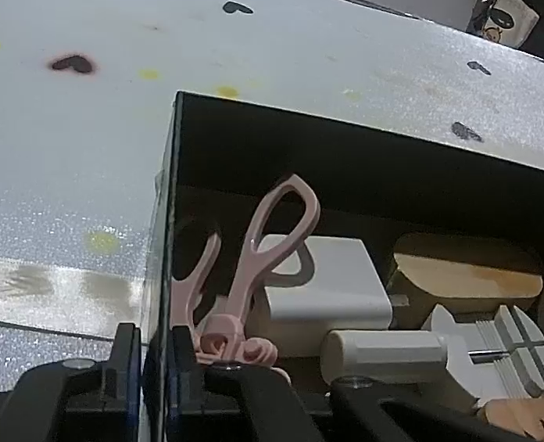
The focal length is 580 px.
distance the white rectangular charger block at (x=338, y=282) and the tan wooden block at (x=463, y=274)
Use metres. Roughly is fine. Answer in JSON. Answer: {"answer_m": 0.07}
Hey, which is nearer the camera, the white rectangular charger block at (x=338, y=282) or the tan wooden block at (x=463, y=274)? Answer in JSON. Answer: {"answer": "white rectangular charger block"}
Estimate the distance between the camera and the white cylindrical tube at (x=384, y=356). Use metres. Roughly is fine. Answer in JSON. Answer: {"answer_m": 0.20}
Please tell me whether point (x=486, y=52) or point (x=66, y=185) is farther from the camera. Answer in JSON. Answer: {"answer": "point (x=486, y=52)"}
What distance is there between the white cylindrical tube at (x=384, y=356) and point (x=356, y=411), in metres? Roughly is fine. Answer in JSON. Answer: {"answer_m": 0.11}
At what distance from the camera does point (x=503, y=145) appear, in metres? Roughly is fine. Answer in JSON. Answer: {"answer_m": 0.43}
Point (x=219, y=231) from point (x=325, y=199), distance, in metres? Roughly is fine. Answer in JSON. Answer: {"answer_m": 0.05}
Can you estimate how far point (x=284, y=97) is from point (x=66, y=185), in metres? Roughly is fine. Answer in JSON. Answer: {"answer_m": 0.17}
